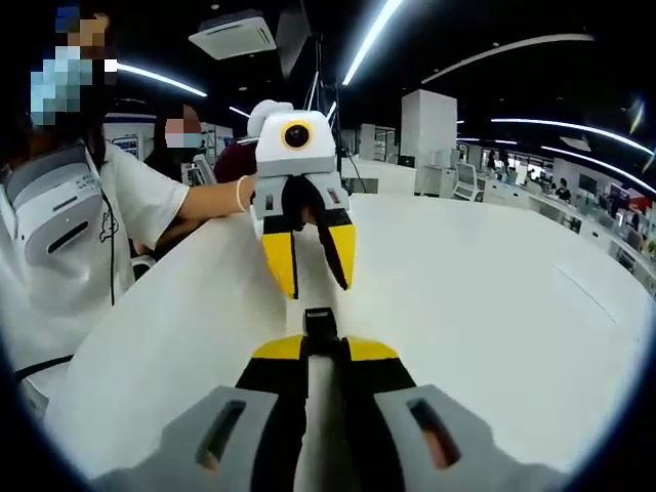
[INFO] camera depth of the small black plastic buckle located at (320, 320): 14 centimeters
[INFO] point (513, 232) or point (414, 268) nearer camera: Point (414, 268)
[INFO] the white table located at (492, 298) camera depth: 16 centimeters
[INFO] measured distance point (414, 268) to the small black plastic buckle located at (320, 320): 13 centimeters
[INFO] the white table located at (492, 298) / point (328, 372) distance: 17 centimeters
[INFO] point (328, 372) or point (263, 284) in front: Point (328, 372)
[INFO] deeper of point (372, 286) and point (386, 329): Point (372, 286)
